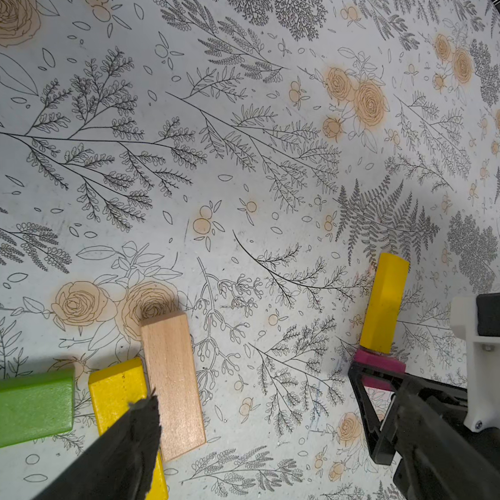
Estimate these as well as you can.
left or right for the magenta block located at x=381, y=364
right
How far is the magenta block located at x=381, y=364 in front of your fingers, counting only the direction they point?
around 5.6in
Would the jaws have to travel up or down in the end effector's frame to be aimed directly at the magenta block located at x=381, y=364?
down
